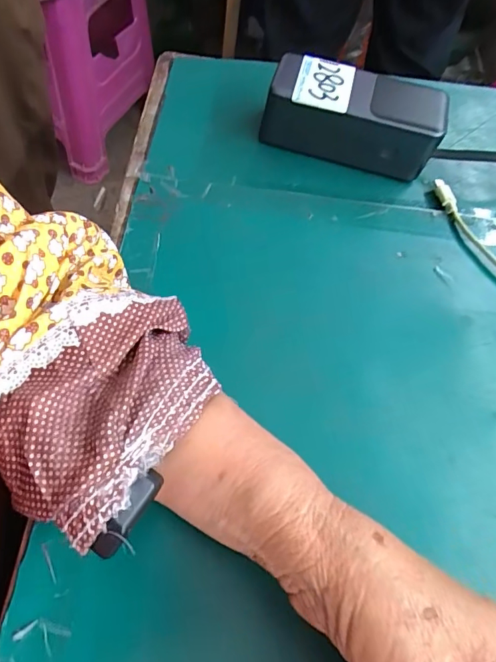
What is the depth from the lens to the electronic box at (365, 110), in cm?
36.3
